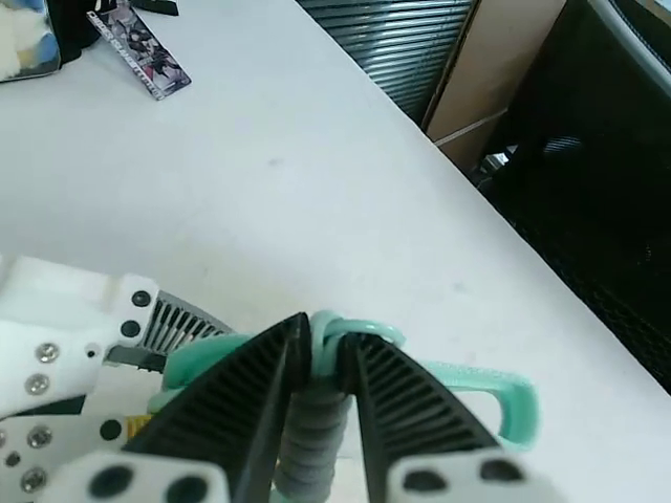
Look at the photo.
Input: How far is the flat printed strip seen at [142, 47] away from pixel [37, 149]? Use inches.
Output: About 6.2 inches apart.
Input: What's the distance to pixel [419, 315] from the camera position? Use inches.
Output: I'd estimate 16.9 inches.
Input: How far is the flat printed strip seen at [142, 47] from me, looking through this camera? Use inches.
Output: I'd say 19.3 inches.
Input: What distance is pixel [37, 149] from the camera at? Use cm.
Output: Looks like 40.6 centimetres.
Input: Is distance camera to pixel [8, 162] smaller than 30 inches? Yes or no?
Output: yes
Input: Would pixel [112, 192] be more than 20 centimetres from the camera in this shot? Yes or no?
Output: yes
